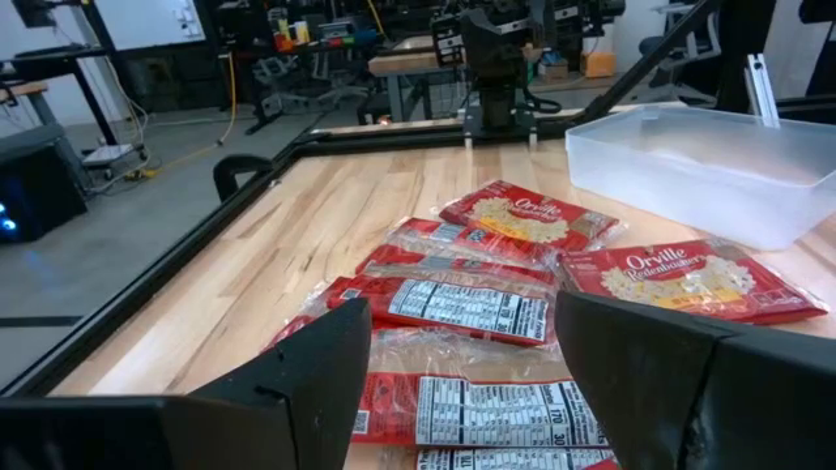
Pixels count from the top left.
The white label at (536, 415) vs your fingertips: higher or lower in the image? lower
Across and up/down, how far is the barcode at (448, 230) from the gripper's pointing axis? 1.7 cm right, then 8.8 cm down
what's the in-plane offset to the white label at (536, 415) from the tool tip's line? 5.5 cm right, then 12.0 cm down
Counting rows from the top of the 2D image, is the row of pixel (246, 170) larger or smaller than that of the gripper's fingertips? smaller
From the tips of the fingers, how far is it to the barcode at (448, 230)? about 34.0 cm
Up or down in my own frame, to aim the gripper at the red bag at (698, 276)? down
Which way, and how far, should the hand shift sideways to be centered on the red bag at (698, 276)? 21.6 cm right
